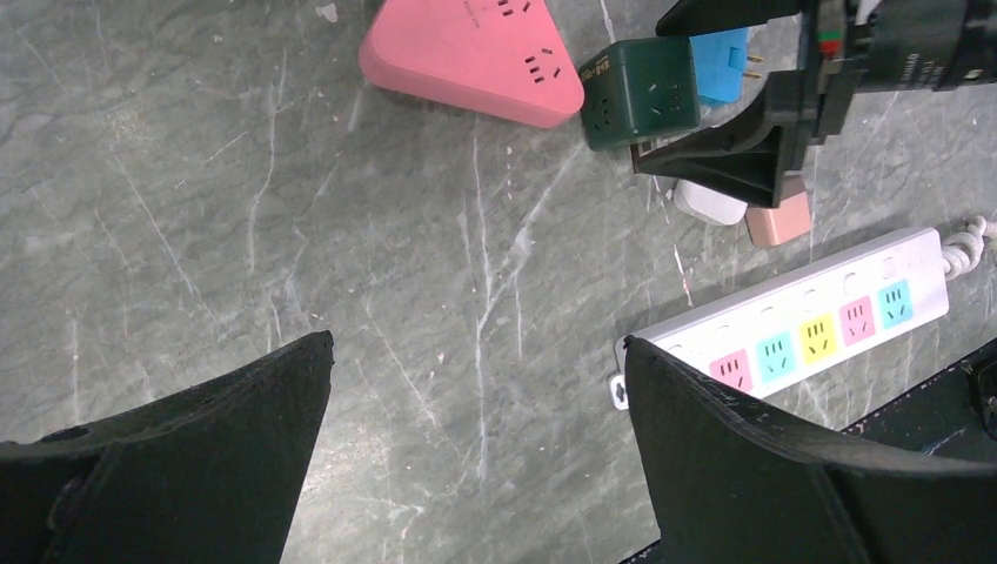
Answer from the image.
Moving the pink triangular socket block at (472, 53) over to the blue plug at (717, 47) requires a horizontal shift in the frame to the right.
With the white plug at (711, 206) and the dark green adapter compared, the object at the smaller distance from the fingertips is the dark green adapter.
Considering only the image's vertical axis, the way the blue plug at (717, 47) lies from the white plug at (711, 206) is up.
